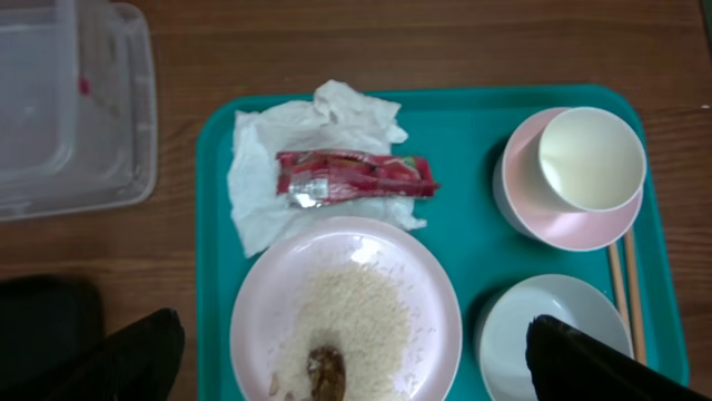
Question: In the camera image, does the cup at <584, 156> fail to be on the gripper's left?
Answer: yes

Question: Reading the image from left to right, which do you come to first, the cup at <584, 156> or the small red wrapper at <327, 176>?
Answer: the small red wrapper

